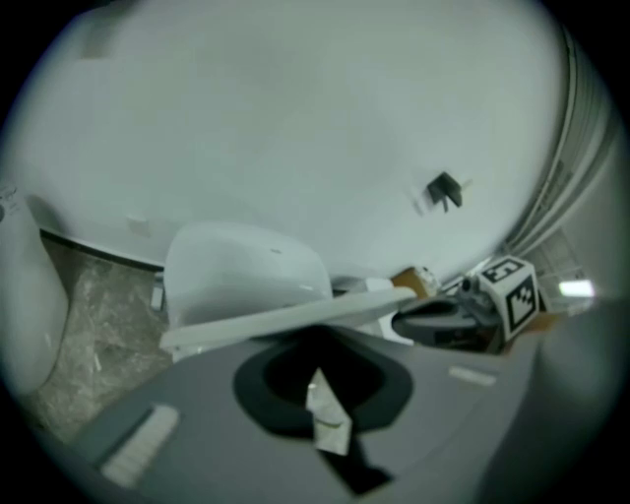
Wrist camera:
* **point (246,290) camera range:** 23.0 centimeters
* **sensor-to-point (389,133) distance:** 31.3 centimeters
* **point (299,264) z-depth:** 32.3 centimeters
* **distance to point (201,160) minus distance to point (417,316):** 11.4 centimeters
